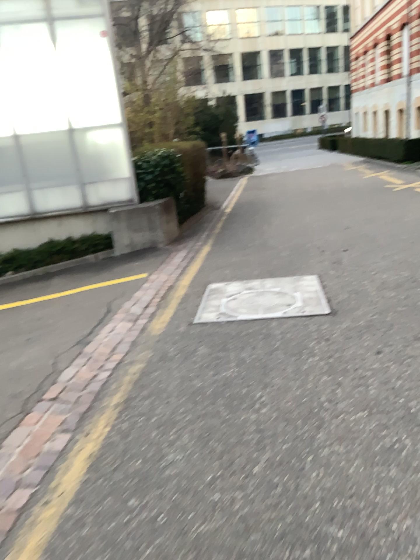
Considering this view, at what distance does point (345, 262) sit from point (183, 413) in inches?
115

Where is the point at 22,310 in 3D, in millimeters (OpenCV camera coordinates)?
(-1929, 379, 4832)

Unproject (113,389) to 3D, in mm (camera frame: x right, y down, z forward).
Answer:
(-595, 722, 2928)

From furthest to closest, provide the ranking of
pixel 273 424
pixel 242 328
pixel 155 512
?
pixel 242 328, pixel 273 424, pixel 155 512

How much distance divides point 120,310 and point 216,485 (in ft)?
8.33

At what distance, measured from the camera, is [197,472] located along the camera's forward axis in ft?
6.86

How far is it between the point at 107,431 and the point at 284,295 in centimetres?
217

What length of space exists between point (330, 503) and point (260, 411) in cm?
73

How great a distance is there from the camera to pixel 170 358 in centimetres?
326

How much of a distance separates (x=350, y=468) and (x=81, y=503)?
115 centimetres

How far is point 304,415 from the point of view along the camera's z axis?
7.88ft

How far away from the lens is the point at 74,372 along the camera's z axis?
316 centimetres

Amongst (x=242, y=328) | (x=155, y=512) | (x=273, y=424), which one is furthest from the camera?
(x=242, y=328)

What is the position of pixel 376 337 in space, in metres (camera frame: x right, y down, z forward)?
(1.13, 0.43, 3.17)

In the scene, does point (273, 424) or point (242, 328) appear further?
point (242, 328)

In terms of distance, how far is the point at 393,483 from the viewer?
1.87 meters

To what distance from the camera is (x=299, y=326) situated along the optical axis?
3531 millimetres

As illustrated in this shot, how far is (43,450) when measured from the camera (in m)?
2.37

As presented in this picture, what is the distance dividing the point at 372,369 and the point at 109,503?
64.4 inches

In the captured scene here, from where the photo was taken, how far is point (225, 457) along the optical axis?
2166mm

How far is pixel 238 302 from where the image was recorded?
414 cm
